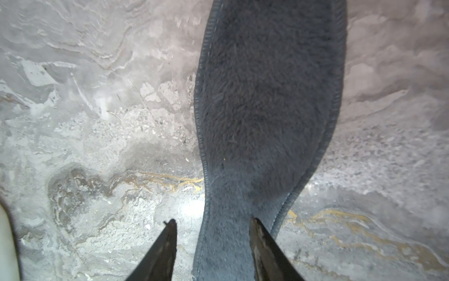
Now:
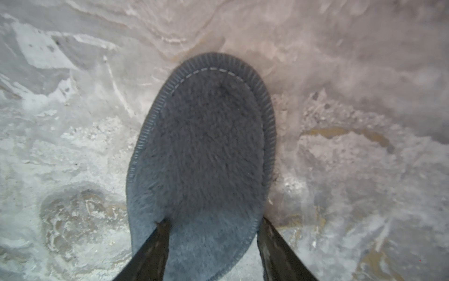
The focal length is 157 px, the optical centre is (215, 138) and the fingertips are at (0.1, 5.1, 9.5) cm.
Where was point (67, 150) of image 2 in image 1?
[58, 140]
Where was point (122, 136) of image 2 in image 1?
[88, 124]
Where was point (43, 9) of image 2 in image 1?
[36, 50]
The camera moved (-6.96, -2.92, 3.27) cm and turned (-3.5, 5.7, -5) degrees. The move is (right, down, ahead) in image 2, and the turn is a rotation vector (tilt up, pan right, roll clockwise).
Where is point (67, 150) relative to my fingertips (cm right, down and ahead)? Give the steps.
In image 1: (58, 140)
Lens distortion: small
With the camera's turn undone = (58, 140) rotated by (3.5, -5.7, 5) degrees = (23, 114)
Parallax in x = 23 - 67 = -44 px
Pixels from centre = 23 - 215 = -192 px
Depth = (focal length * move right - pixels from centre * move ahead) / parallax = (157 * (-6.96) - (-192) * 3.27) / (-44) = (-1092.72 - (-627.84)) / (-44) = -464.88 / (-44) = 10.6 cm
Right of the camera = (x - centre x) * depth / focal length = (67 - 215) * 10.6 / 157 = -10.0 cm
Down from the camera = (y - centre y) * depth / focal length = (150 - 138) * 10.6 / 157 = 0.8 cm
Offset = (right, down, depth) - fingertips = (-10.0, 0.8, 10.6) - (0.1, 5.1, 9.5) = (-10.1, -4.3, 1.1) cm
Is that point where the fingertips would close? no
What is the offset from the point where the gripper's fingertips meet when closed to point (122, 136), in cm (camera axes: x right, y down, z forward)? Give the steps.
In image 1: (88, 124)
Lens distortion: small
With the camera's turn undone = (88, 124) rotated by (3.5, -5.7, 5) degrees = (61, 100)
Parallax in x = 61 - 122 = -61 px
Pixels from centre = 61 - 215 = -154 px
Depth = (focal length * move right - pixels from centre * move ahead) / parallax = (157 * (-6.96) - (-154) * 3.27) / (-61) = (-1092.72 - (-503.58)) / (-61) = -589.14 / (-61) = 9.7 cm
Right of the camera = (x - centre x) * depth / focal length = (122 - 215) * 9.7 / 157 = -5.7 cm
Down from the camera = (y - centre y) * depth / focal length = (136 - 138) * 9.7 / 157 = -0.1 cm
Offset = (right, down, depth) - fingertips = (-5.7, -0.1, 9.7) - (0.1, 5.1, 9.5) = (-5.8, -5.2, 0.2) cm
Is that point where the fingertips would close? no
